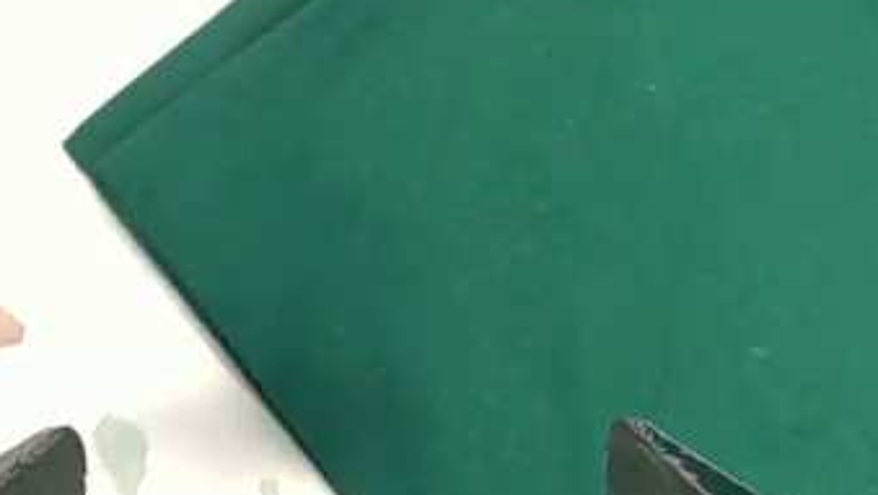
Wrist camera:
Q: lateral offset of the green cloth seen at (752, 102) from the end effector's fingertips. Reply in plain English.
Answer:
That's 3.4 inches right.
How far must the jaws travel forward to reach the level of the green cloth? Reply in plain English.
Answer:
3.7 inches along the approach axis.
